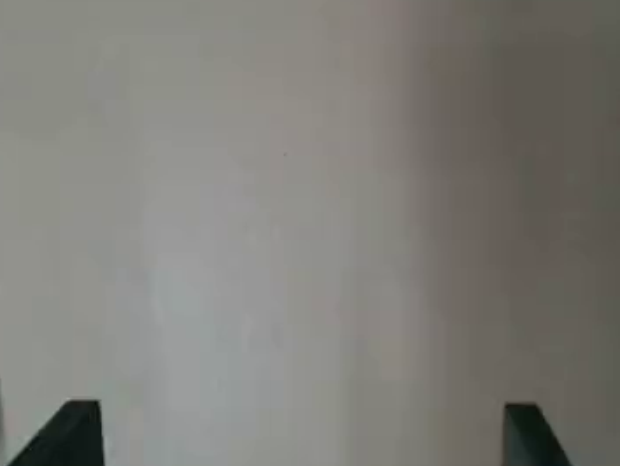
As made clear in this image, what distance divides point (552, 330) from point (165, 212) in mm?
358

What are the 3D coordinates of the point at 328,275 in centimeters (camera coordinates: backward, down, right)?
(-60.4, 3.7, 1.7)

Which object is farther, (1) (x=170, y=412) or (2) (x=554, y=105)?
(1) (x=170, y=412)

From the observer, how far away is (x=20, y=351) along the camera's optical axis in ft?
2.062

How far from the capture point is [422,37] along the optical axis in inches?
22.42

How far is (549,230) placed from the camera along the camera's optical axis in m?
0.588

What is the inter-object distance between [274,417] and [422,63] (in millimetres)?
341

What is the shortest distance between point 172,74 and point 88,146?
97 mm

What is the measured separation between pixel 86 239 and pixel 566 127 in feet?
1.415

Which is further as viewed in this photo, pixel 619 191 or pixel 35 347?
pixel 35 347

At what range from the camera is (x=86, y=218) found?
0.608m

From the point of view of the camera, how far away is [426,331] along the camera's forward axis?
60.7 centimetres

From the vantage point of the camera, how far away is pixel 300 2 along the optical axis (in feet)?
1.871

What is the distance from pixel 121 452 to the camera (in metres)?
0.638

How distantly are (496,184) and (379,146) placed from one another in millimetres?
108

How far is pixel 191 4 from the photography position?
57.5cm

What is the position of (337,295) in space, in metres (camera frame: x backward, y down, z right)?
(-0.606, 0.054, 0.025)

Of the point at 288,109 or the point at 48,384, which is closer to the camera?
the point at 288,109

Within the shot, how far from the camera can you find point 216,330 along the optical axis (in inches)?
24.27

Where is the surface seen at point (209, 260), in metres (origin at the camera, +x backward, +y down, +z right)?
(-0.607, 0.023, -0.088)

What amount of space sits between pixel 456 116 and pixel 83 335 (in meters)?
0.383
